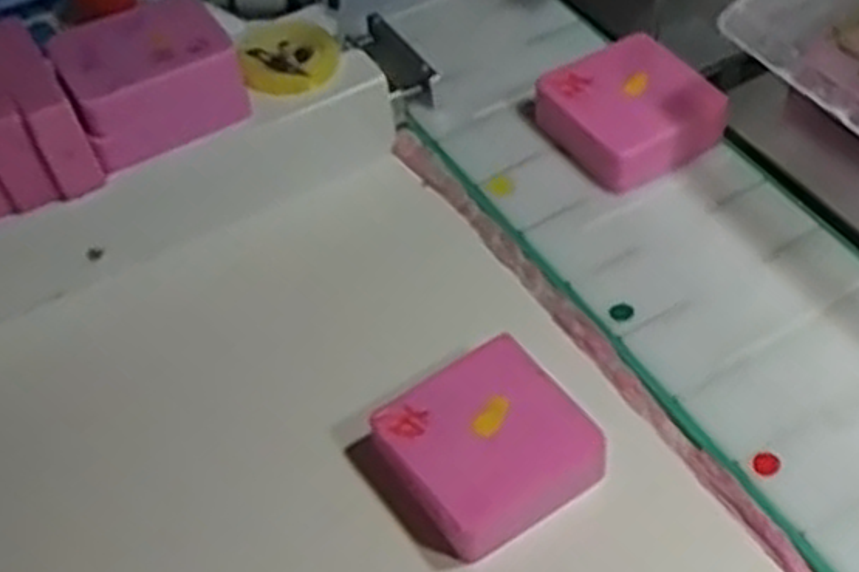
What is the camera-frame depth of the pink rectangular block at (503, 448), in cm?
41.4
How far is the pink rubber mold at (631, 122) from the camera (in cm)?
52.1
